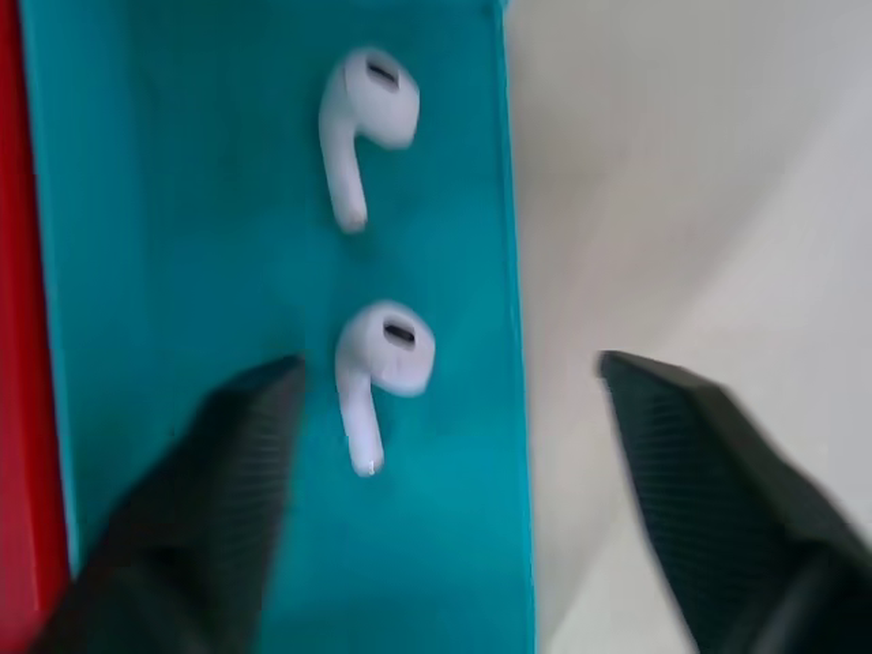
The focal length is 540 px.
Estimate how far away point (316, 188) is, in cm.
13.4
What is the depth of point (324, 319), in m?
0.133
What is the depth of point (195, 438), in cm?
6.8
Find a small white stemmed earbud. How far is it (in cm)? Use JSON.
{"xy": [386, 348], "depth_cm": 12.9}
